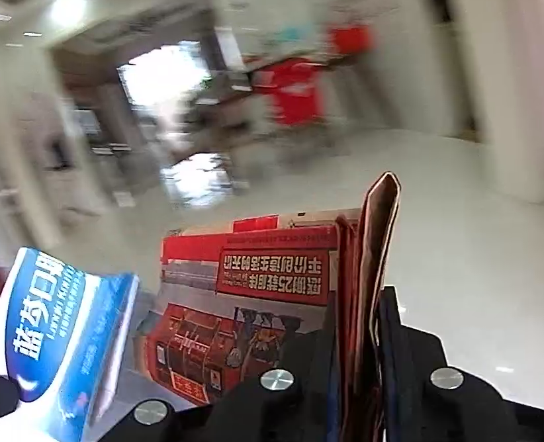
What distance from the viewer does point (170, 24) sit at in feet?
14.302

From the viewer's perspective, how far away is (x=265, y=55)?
14.215ft

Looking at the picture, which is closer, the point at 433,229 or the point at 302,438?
the point at 302,438

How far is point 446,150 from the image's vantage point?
2324mm

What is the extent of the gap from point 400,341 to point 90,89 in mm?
5185

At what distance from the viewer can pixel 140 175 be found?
191.08 inches

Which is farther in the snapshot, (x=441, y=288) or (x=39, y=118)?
(x=39, y=118)

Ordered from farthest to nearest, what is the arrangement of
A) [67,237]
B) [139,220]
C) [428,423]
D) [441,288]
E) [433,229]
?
[67,237], [139,220], [433,229], [441,288], [428,423]

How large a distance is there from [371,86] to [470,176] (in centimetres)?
150.5

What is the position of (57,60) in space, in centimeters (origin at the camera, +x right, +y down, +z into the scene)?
(-270.2, -183.1, 418.7)

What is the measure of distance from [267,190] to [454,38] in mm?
1682

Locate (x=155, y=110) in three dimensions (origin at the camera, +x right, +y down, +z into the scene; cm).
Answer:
(-144.7, -128.8, 468.3)

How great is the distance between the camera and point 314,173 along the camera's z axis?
110.67 inches

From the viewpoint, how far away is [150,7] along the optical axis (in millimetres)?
4232

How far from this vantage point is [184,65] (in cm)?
453.2

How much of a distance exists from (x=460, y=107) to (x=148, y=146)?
3.625 metres

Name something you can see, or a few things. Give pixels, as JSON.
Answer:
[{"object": "flattened red printed carton", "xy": [253, 306]}]

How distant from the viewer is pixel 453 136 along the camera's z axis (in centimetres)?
248.1
